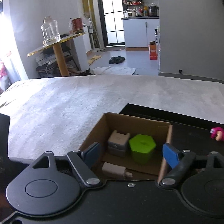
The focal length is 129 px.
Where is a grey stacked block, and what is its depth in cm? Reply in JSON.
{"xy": [118, 143], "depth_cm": 26.5}
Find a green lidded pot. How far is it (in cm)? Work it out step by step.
Pixel: (142, 151)
Edge pixels: (130, 151), (156, 146)
Size in the image = √((156 - 130)² + (151 - 146)²) = 26 px
Real size ≈ 5.1 cm
Depth = focal length · real size / size in the image = 129 · 5.1 / 26 = 25.3 cm
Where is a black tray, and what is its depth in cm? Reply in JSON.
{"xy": [196, 131], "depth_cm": 33.4}
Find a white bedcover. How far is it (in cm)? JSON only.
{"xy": [76, 100], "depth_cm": 50.9}
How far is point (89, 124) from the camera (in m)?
0.39
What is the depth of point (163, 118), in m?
0.38
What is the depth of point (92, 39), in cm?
258.4
